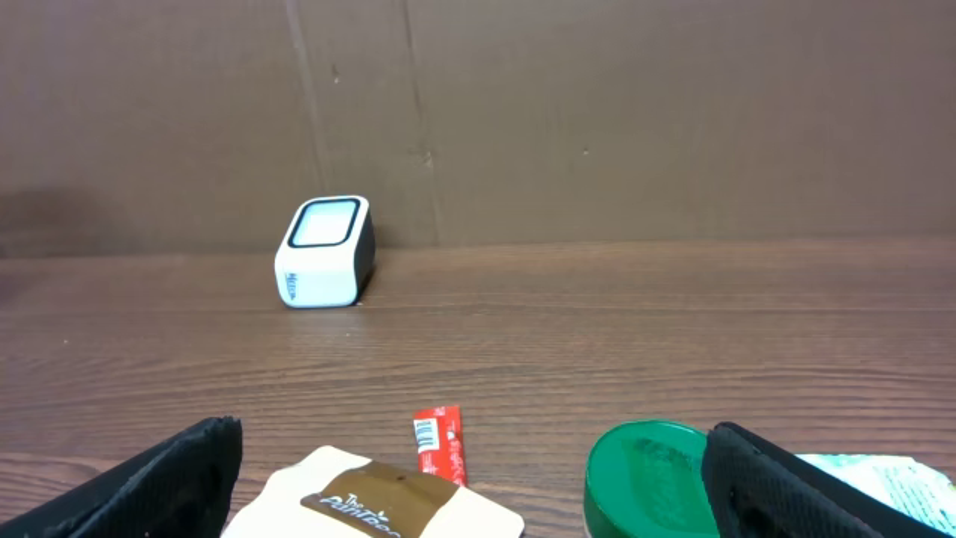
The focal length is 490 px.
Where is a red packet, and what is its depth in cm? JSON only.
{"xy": [436, 420], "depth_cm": 34.9}
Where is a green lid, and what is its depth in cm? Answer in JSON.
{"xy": [646, 495], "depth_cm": 18.9}
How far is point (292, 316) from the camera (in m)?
0.520
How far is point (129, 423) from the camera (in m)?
0.387
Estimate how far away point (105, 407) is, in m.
0.411
